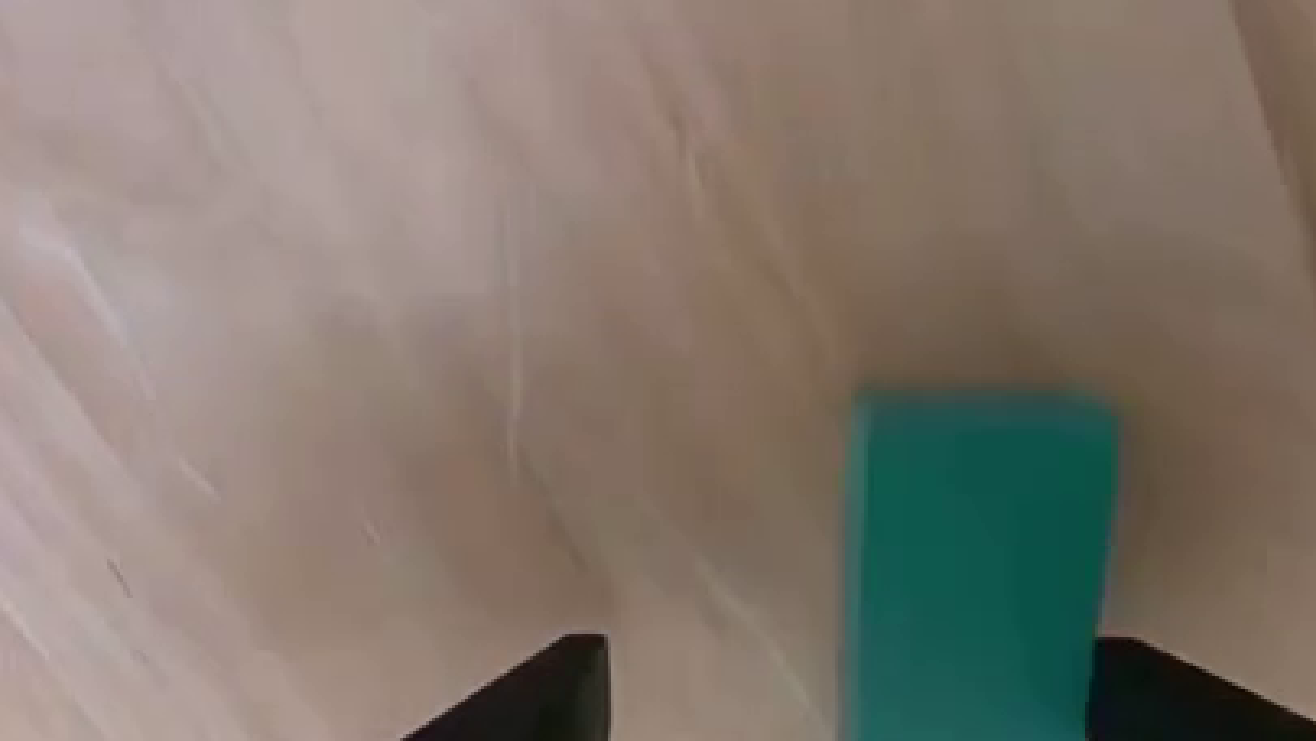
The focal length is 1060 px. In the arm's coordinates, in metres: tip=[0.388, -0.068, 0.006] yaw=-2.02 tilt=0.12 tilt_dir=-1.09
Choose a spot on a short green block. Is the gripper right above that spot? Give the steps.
Short green block: pixel (982, 469)
Where the gripper would land: (853, 701)
Gap right in the picture ≈ 0.012 m
Gap up in the picture ≈ 0.025 m
Picture right, in the arm's axes = (cos(yaw), sin(yaw)) = (cos(-2.02), sin(-2.02)) = (-0.434, -0.901)
Picture up, in the arm's axes = (-sin(yaw), cos(yaw)) = (0.901, -0.434)
Move = gap right × picture right + gap up × picture up = 0.012 × (-0.434, -0.901) + 0.025 × (0.901, -0.434) = (0.017, -0.022) m
New position = tip + move = (0.388, -0.068) + (0.017, -0.022) = (0.405, -0.090) m
Length of the move = √(0.017² + (-0.022)²) = 0.028 m
Lined up (within 0.02 m)? 0.028 ≥ 0.02, so no
